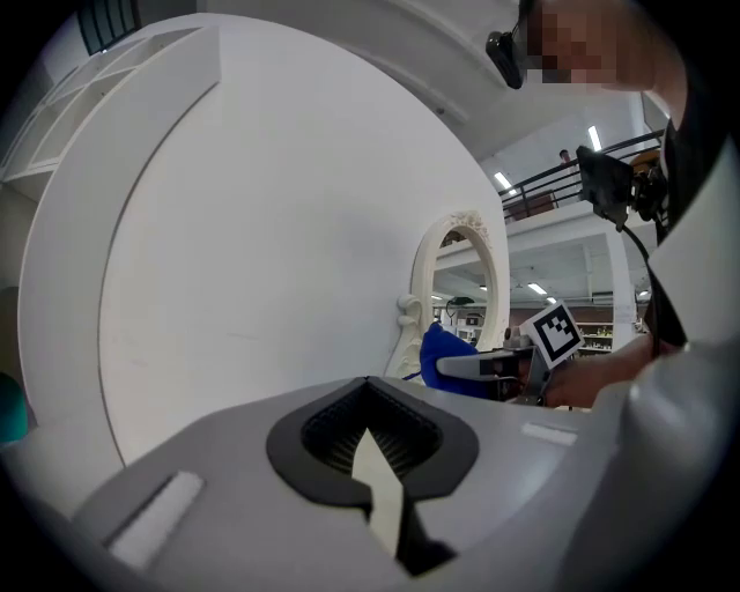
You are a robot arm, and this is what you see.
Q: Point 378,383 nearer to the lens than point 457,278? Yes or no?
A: yes
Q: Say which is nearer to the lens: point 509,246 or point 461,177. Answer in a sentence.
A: Of point 509,246 and point 461,177, the shallower in depth is point 461,177.
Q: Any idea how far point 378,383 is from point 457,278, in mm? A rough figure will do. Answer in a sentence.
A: A straight line from point 378,383 to point 457,278 would be 4754 millimeters long.
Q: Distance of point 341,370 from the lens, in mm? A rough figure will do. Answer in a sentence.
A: Looking through the camera, point 341,370 is about 446 millimeters away.
